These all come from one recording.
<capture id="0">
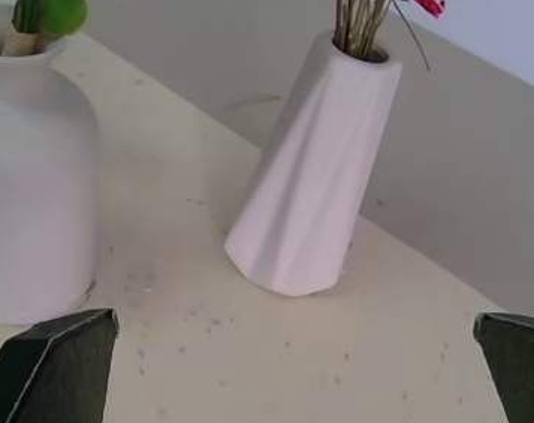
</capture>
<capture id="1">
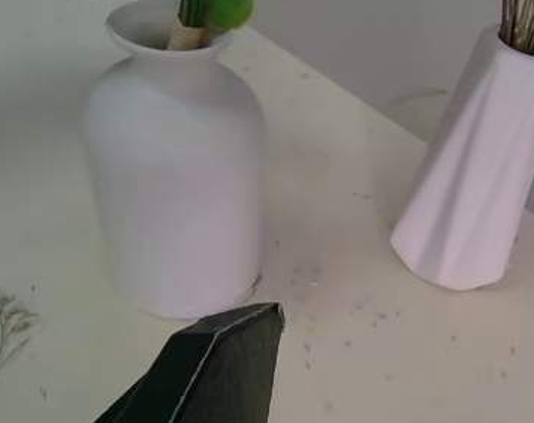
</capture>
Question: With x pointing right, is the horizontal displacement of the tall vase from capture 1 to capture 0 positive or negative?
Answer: Negative

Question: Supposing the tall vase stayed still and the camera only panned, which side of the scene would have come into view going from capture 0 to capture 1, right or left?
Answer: Left

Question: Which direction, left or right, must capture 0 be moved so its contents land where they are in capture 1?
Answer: Right

